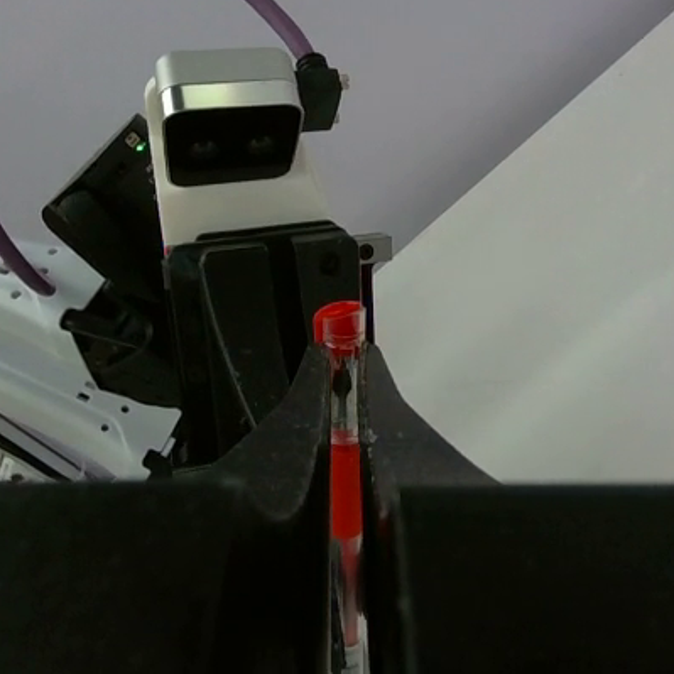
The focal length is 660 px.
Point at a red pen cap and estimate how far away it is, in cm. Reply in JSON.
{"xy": [338, 320], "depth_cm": 14.1}
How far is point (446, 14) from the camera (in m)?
0.74
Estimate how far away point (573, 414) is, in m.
0.46
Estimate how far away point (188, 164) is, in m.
0.21
